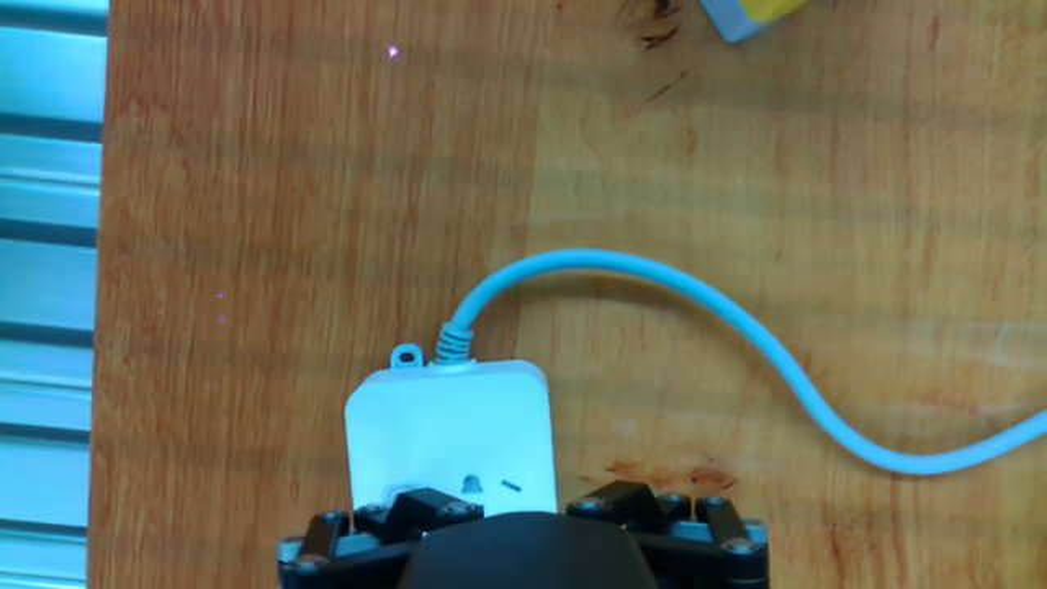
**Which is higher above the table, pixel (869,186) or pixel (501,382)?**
pixel (501,382)

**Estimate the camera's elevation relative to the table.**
28.9 cm

